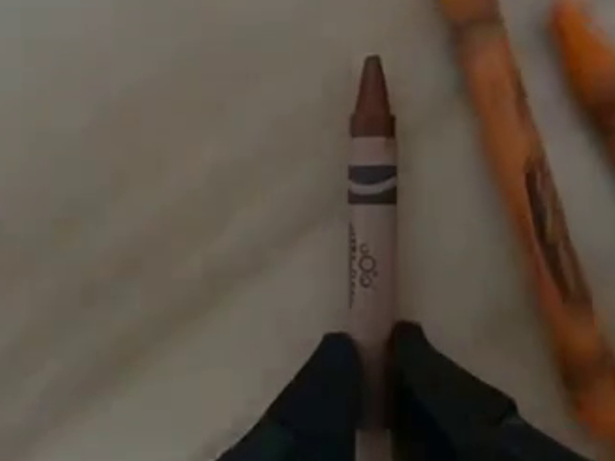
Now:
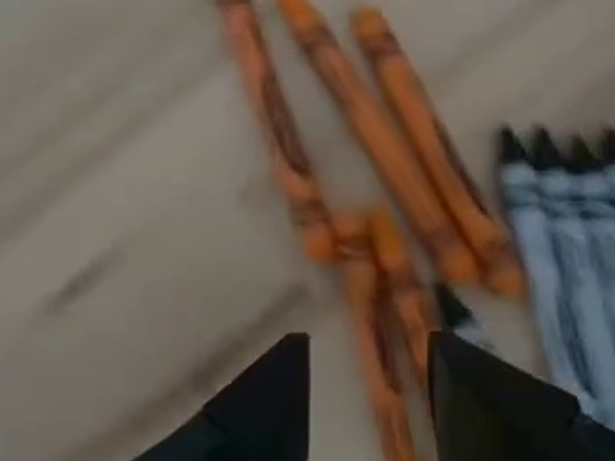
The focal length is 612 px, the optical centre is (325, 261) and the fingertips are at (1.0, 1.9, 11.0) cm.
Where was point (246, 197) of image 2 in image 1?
[485, 336]
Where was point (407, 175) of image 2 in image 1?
out of view
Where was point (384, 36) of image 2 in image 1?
out of view
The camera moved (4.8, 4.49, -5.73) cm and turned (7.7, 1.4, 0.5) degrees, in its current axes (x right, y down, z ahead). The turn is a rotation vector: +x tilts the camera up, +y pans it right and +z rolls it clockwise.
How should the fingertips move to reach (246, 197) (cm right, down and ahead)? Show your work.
Same point in image 1: (485, 336)
Lens distortion: small
Without the rotation = (485, 336) rotated by (-7.7, -1.4, -0.5) degrees = (474, 419)
Parallax in x = 474 − 246 = 228 px
Pixels from centre = 474 − 325 = 149 px
Depth = (focal length × move right − pixels from centre × move ahead) ÷ parallax = (612 × 4.8 − 149 × (-5.73)) ÷ 228 = (2937.6 − (-853.77)) ÷ 228 = 3791.37 ÷ 228 = 16.6 cm
Right of the camera = (x − centre x) × depth ÷ focal length = (246 − 325) × 16.6 ÷ 612 = -2.1 cm
Down from the camera = (y − centre y) × depth ÷ focal length = (197 − 261) × 16.6 ÷ 612 = -1.7 cm
Offset = (right, down, depth) − fingertips = (-2.1, -1.7, 16.6) − (1.0, 1.9, 11.0) = (-3.1, -3.6, 5.6) cm
Would closing now pinch that exact spot? no
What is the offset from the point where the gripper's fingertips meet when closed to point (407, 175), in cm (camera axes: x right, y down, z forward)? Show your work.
Same point in image 1: out of view, so can't triangulate
Depth by eye ≈ 15.7 cm
Right of the camera = (x − centre x) × depth ÷ focal length = (407 − 325) × 15.7 ÷ 612 = 2.1 cm
Down from the camera = (y − centre y) × depth ÷ focal length = (175 − 261) × 15.7 ÷ 612 = -2.2 cm
Offset = (right, down, depth) − fingertips = (2.1, -2.2, 15.7) − (1.0, 1.9, 11.0) = (1.1, -4.1, 4.7) cm
Would closing now pinch that exact spot? no
